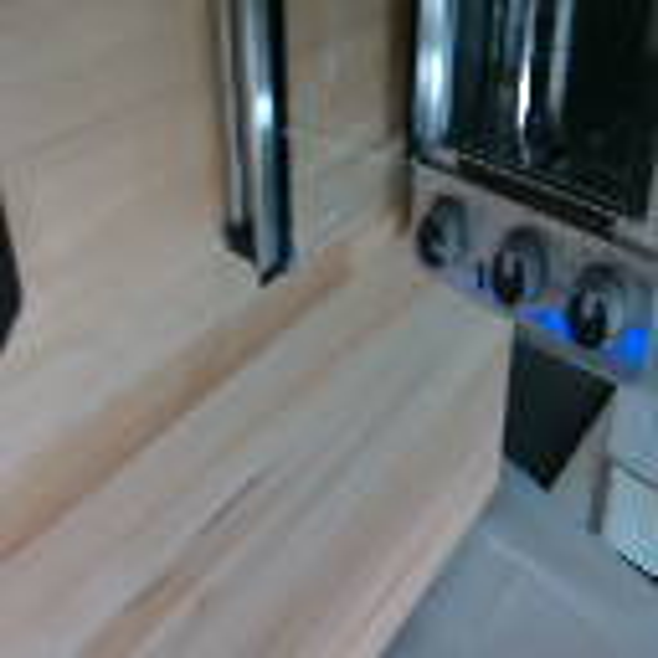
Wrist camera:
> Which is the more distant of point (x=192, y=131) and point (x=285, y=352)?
point (x=285, y=352)
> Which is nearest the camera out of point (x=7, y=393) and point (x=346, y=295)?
point (x=7, y=393)
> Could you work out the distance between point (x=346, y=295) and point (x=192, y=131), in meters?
around 0.185 m
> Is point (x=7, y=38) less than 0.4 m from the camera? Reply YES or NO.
YES
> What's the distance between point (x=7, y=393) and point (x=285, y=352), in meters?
around 0.200 m
